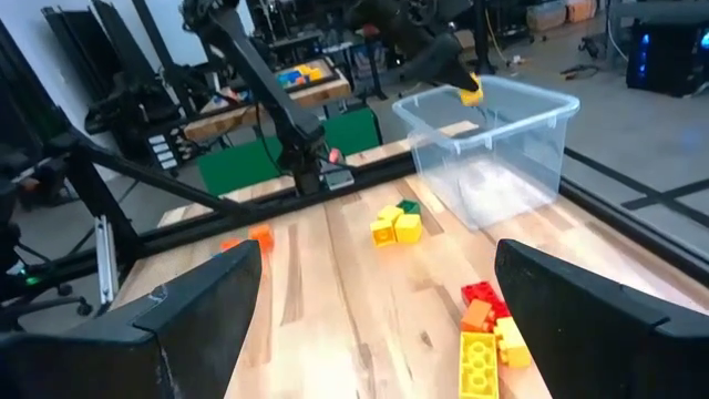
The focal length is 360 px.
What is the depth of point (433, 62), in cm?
44.8
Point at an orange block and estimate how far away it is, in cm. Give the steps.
Pixel: (479, 317)
Edge pixels: (477, 299), (477, 331)
Apparent span = 331 - 299 = 32 px
Real span ~ 3.3 cm
Distance = focal length * real span / apparent span = 360 * 3.3 / 32 = 37.1 cm
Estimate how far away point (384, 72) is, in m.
4.755
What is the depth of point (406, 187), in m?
0.672
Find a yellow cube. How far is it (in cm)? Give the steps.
Pixel: (407, 226)
Edge pixels: (408, 214), (408, 242)
Apparent span = 242 - 214 = 28 px
Real span ~ 4.1 cm
Distance = focal length * real span / apparent span = 360 * 4.1 / 28 = 52.7 cm
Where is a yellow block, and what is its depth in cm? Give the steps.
Pixel: (483, 359)
Edge pixels: (460, 365), (496, 365)
Apparent span = 496 - 460 = 36 px
Real span ~ 3.4 cm
Distance = focal length * real span / apparent span = 360 * 3.4 / 36 = 34.0 cm
